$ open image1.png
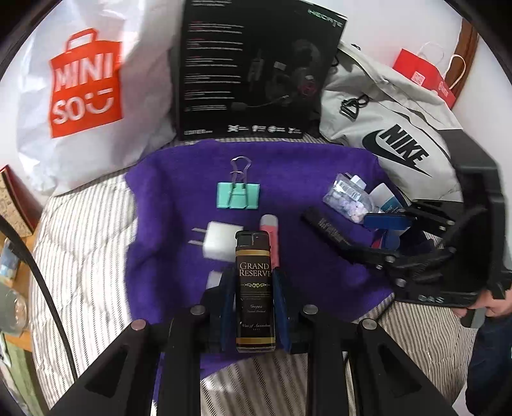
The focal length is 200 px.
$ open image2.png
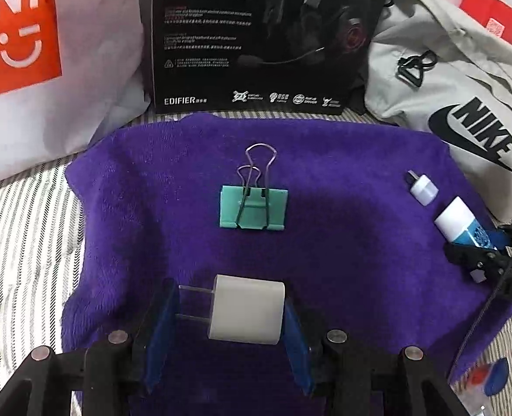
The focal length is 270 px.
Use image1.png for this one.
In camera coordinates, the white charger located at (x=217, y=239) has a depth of 154 mm.
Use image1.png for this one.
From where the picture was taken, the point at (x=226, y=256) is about 159 mm away.
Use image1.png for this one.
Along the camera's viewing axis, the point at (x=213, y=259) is 170 mm out.
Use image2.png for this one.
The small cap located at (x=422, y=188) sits 213 mm from the camera.
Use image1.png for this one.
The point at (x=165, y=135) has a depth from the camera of 227 mm.
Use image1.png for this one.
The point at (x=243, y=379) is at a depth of 122 mm.
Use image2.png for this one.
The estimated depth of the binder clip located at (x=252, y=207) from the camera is 164 mm.
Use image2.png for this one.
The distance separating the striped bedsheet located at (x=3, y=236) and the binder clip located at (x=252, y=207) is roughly 185 mm.
